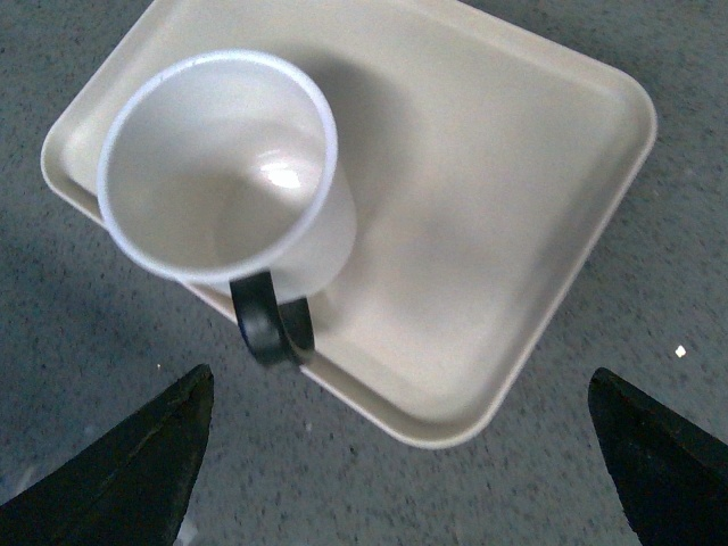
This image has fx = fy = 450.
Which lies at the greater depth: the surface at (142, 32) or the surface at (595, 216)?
the surface at (142, 32)
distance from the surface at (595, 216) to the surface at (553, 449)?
11.6 cm
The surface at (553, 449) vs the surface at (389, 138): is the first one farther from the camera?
nope
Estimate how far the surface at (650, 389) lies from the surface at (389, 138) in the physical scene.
18.2 cm
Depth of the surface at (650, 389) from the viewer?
20.7 cm
